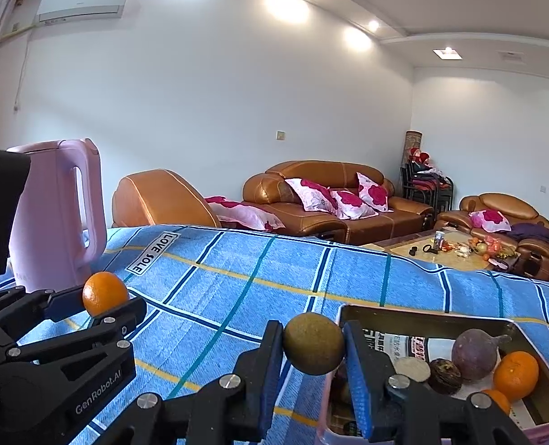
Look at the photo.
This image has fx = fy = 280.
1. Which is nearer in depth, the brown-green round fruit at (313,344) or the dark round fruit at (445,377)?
the brown-green round fruit
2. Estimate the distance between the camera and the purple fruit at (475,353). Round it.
approx. 17 cm
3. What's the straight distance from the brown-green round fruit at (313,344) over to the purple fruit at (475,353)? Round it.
approx. 18 cm
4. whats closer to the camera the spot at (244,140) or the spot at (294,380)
the spot at (294,380)
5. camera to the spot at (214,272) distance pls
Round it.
approx. 34 cm
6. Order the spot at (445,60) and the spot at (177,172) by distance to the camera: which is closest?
the spot at (177,172)
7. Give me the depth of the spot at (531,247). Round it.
approx. 192 cm
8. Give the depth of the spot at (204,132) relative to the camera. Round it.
approx. 228 cm
